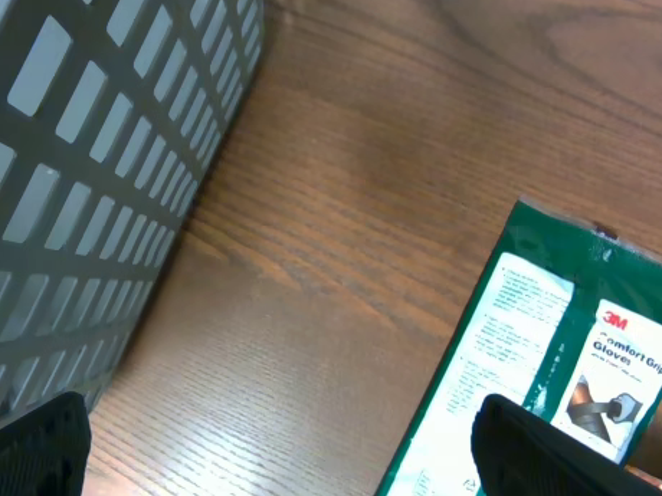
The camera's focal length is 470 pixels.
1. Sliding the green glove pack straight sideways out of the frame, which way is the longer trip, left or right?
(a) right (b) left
b
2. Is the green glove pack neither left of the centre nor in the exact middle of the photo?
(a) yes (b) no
a
